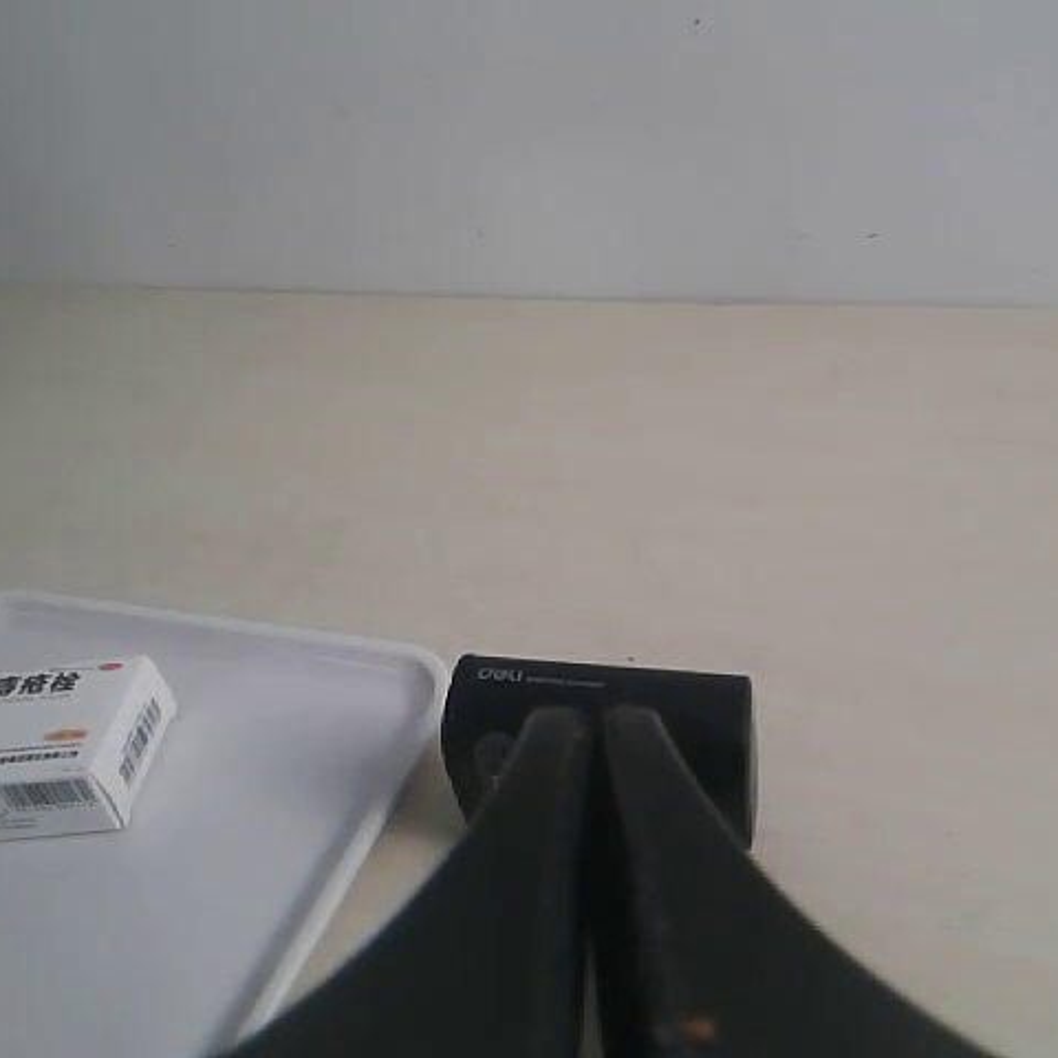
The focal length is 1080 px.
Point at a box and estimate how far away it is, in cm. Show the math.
Position in the image: (29, 748)
Endpoints: (21, 671), (36, 838)
Apparent size = sqrt((36 - 21)^2 + (838 - 671)^2) = 168 px
Real size ≈ 6.5 cm
Depth = focal length * real size / apparent size = 1080 * 6.5 / 168 = 41.8 cm
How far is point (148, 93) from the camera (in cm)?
69.6
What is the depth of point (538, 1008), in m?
0.065
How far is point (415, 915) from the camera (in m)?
0.076
